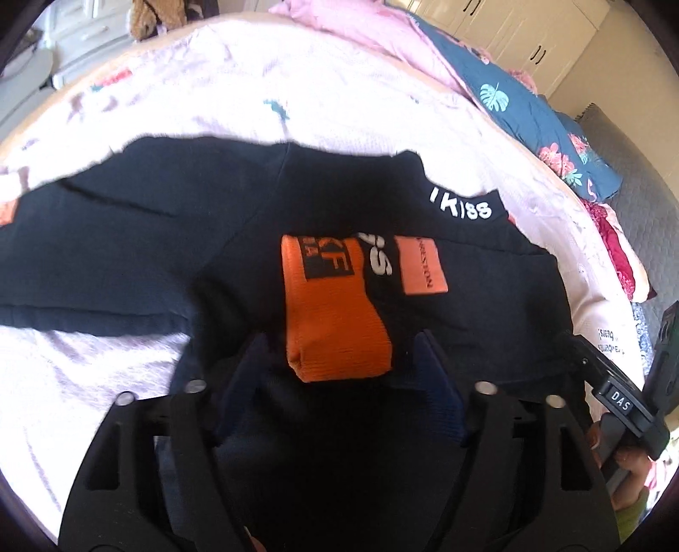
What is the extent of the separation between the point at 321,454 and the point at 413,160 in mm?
259

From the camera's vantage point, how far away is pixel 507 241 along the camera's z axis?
10.27 inches

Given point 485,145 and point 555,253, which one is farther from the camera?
point 485,145

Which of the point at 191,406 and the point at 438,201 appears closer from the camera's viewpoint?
the point at 191,406

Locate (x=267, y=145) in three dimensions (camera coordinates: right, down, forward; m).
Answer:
(-0.057, -0.101, 0.189)

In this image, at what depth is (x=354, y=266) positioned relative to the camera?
6.46 inches

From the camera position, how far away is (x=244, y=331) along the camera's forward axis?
0.393 feet

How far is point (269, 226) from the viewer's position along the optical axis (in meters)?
0.16

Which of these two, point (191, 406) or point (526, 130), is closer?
point (191, 406)

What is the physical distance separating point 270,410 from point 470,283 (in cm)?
18.2

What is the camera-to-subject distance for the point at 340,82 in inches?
13.04

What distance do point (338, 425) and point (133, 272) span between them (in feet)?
0.44

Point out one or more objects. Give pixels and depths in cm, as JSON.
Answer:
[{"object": "black shirt", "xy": [178, 237], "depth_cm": 12.9}]

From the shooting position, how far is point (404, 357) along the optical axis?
0.14 metres

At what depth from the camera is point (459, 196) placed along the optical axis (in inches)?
10.81

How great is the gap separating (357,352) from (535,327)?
0.681 ft

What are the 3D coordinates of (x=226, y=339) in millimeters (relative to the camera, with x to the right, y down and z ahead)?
(-53, 33, 112)

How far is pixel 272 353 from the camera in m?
0.12
